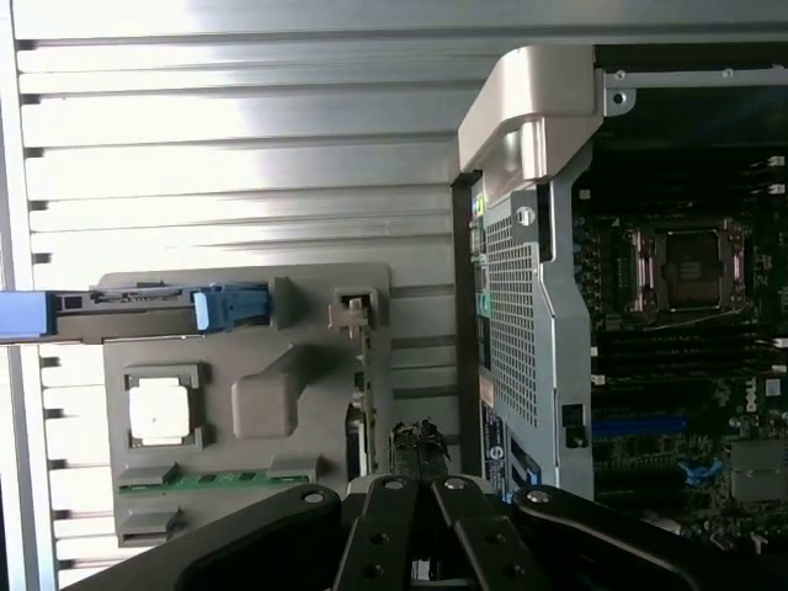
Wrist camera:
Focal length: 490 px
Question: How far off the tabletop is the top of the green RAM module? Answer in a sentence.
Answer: The top of the green RAM module is 3.2cm above the tabletop.

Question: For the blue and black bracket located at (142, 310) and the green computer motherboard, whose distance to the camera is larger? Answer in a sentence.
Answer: Out of the blue and black bracket located at (142, 310) and the green computer motherboard, the one further from the camera is the green computer motherboard.

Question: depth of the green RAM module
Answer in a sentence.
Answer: The green RAM module has a depth from the camera of 35.5cm.

